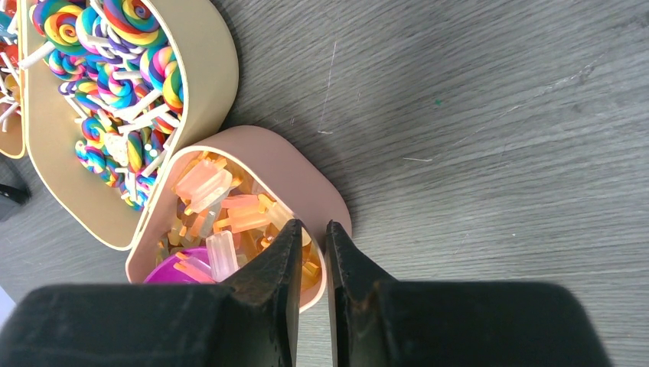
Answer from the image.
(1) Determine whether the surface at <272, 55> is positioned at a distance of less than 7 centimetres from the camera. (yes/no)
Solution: No.
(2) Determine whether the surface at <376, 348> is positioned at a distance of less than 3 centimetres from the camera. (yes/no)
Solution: No.
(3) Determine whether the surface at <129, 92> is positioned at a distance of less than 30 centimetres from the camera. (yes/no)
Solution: Yes.
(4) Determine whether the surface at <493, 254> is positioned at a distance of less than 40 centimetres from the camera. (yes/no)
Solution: Yes.
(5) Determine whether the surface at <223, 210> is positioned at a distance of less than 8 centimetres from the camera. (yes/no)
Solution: No.
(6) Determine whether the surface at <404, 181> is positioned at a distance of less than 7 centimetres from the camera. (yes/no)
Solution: No.
